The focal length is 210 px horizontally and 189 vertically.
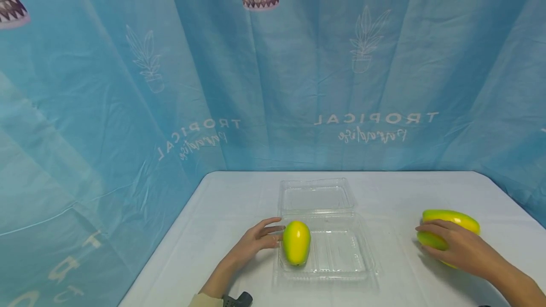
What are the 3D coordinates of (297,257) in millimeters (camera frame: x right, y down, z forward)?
(46, 270, 477)

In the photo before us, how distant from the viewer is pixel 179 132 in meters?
0.67

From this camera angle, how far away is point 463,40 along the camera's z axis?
514 millimetres

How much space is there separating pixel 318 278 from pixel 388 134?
52.3 centimetres

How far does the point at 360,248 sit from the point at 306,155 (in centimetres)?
38.9

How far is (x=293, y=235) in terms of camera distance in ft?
1.65

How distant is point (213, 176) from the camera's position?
2.755 feet

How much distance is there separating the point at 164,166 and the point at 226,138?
9.49 inches

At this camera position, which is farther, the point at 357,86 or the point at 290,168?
the point at 290,168

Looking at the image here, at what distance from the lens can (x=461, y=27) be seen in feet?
1.63

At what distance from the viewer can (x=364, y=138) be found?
721mm

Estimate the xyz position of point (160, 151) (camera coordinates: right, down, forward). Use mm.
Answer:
(-329, -4, 577)

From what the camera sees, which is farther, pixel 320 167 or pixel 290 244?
pixel 320 167

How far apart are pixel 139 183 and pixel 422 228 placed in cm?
67.7

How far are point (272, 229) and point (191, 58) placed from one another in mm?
586

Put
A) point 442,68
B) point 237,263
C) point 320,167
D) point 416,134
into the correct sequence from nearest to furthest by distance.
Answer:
1. point 237,263
2. point 442,68
3. point 416,134
4. point 320,167

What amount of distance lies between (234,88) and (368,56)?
15.74 inches

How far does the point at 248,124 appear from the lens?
2.354 feet

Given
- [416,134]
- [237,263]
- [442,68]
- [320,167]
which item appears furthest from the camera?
[320,167]

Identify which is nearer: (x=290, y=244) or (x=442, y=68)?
(x=290, y=244)

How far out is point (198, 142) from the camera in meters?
0.75

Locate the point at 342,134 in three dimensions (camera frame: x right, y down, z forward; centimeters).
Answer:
(22.7, -7.1, 72.3)

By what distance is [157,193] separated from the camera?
0.56 meters
